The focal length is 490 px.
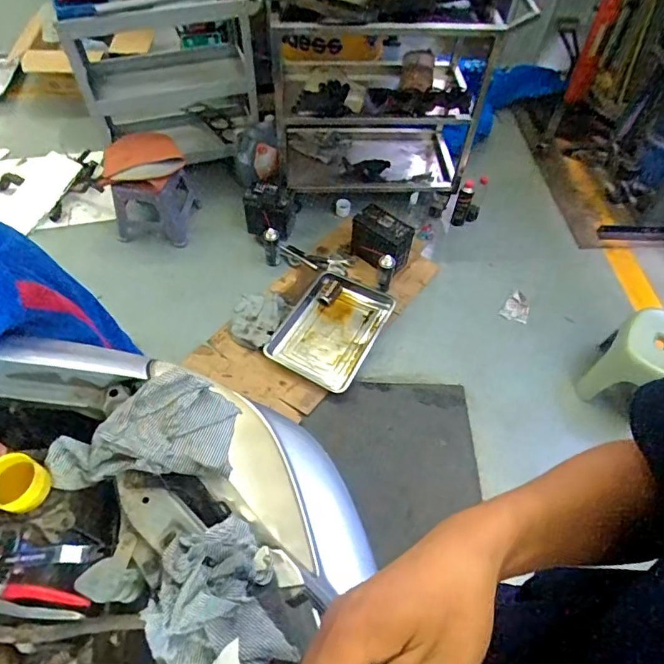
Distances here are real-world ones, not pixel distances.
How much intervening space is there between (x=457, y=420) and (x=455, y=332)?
367 mm

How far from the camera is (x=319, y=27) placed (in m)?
1.889

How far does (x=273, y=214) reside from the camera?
81.39 inches

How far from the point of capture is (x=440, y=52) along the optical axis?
2216mm

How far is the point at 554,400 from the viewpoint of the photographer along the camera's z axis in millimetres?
1894

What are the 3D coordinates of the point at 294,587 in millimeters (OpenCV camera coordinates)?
(-53, 359, 689)

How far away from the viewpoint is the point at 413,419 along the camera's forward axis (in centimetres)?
177.0

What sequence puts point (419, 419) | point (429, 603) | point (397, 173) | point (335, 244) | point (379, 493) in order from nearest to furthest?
point (429, 603) < point (379, 493) < point (419, 419) < point (335, 244) < point (397, 173)

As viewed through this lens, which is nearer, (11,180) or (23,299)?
(23,299)

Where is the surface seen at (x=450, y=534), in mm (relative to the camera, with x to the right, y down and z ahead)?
(74, 126, 305)

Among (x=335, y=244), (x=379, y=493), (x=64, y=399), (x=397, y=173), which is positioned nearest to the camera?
(x=64, y=399)

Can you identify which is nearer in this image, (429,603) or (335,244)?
(429,603)

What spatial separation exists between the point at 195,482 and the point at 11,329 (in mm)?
407

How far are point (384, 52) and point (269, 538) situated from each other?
2080mm

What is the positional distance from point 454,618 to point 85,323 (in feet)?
2.856

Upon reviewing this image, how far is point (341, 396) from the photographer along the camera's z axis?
69.97 inches

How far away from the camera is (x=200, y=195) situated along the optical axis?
7.061 ft

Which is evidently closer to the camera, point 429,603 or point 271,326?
point 429,603

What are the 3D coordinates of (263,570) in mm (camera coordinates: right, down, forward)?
(-97, 335, 689)

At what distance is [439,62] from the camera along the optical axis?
2.306 metres

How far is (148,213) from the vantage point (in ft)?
6.812

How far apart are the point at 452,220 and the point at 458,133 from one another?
396 millimetres

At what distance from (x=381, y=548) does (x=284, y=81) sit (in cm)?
182.3
